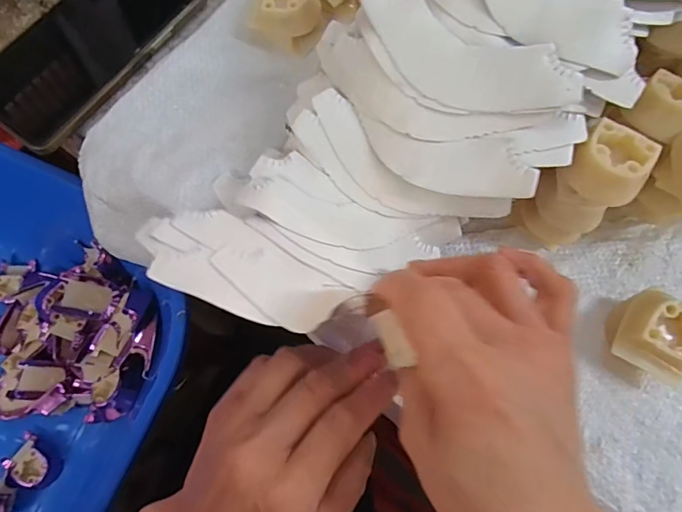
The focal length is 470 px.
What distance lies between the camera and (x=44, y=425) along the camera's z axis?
1.648 ft

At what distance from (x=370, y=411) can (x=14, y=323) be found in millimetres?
450

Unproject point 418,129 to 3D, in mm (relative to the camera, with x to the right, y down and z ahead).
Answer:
(41, -67, 248)

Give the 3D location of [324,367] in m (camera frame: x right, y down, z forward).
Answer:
(-0.008, 0.052, 0.226)

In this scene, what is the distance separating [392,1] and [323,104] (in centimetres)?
6.3

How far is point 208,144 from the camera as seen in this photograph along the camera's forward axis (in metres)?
0.302

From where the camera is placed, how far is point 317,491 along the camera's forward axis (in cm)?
20.3

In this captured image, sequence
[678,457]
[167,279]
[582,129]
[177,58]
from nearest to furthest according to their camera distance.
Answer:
[167,279], [582,129], [678,457], [177,58]

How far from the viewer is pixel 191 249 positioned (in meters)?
0.223

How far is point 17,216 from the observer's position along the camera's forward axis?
531 millimetres

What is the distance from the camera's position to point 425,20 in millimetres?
239

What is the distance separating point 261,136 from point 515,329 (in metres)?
0.202

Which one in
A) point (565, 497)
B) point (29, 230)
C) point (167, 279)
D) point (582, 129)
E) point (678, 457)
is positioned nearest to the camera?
point (565, 497)

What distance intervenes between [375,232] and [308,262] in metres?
0.051

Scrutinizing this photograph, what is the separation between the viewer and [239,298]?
21.3cm

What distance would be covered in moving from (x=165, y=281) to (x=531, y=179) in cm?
18.1

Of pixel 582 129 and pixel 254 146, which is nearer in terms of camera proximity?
pixel 582 129

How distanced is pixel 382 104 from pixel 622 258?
178 millimetres

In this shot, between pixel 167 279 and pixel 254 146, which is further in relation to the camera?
pixel 254 146

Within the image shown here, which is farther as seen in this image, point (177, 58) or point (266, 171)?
point (177, 58)

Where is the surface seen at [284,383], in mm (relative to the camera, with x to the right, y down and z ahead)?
(-27, 60, 225)

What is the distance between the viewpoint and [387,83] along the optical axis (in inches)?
9.72

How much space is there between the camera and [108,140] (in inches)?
11.90
